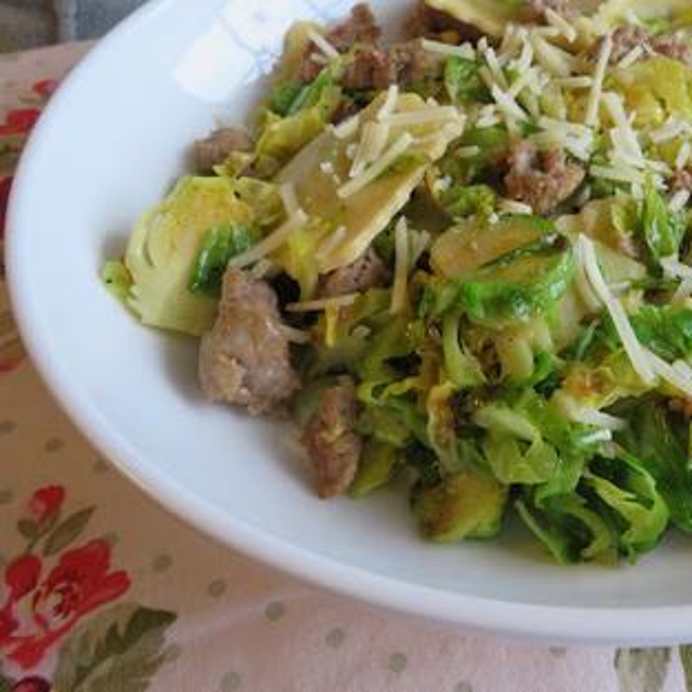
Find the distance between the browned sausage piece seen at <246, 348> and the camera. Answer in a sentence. The browned sausage piece seen at <246, 348> is at a depth of 0.277 m.
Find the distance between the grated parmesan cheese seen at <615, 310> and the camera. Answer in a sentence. The grated parmesan cheese seen at <615, 310> is at a depth of 0.275 m.
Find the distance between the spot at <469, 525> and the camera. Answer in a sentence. The spot at <469, 525> is at a depth of 0.265 m.
